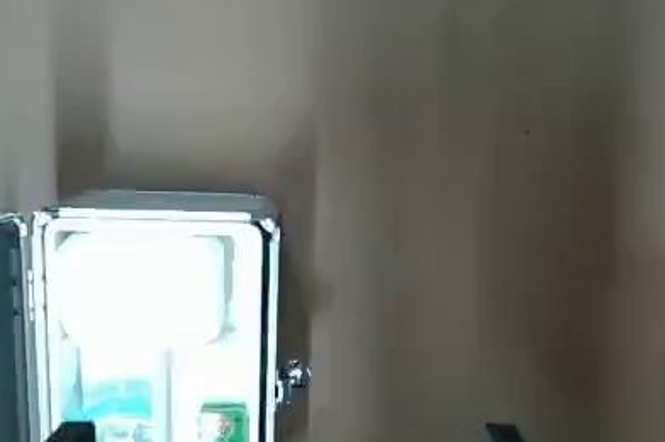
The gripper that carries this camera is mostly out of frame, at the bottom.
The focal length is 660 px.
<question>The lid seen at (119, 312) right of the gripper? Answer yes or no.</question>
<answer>No</answer>
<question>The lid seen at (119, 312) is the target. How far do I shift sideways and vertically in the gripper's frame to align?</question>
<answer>Left: 138 millimetres and down: 48 millimetres</answer>
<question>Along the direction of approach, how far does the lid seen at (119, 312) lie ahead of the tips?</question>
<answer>284 millimetres</answer>
